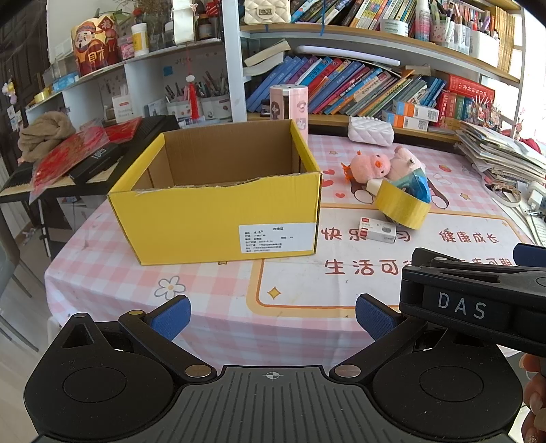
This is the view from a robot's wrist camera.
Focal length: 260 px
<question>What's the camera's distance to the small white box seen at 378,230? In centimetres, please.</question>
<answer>33.5 cm</answer>
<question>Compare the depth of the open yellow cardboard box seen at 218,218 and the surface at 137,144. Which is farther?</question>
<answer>The surface at 137,144</answer>
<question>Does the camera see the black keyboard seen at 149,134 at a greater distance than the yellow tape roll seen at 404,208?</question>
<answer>Yes</answer>
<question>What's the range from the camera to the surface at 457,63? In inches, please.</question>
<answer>20.8 in</answer>
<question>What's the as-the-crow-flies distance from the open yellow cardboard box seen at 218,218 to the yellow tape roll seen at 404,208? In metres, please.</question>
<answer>0.244 m</answer>
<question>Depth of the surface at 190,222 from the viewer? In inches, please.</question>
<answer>10.7 in</answer>
